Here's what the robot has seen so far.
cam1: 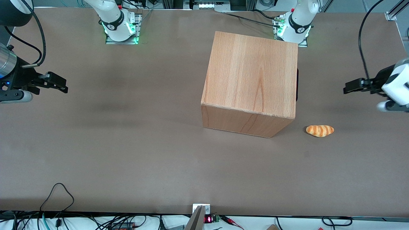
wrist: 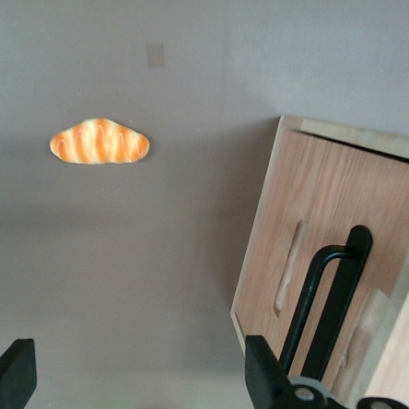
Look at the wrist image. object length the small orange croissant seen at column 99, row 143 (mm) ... 136
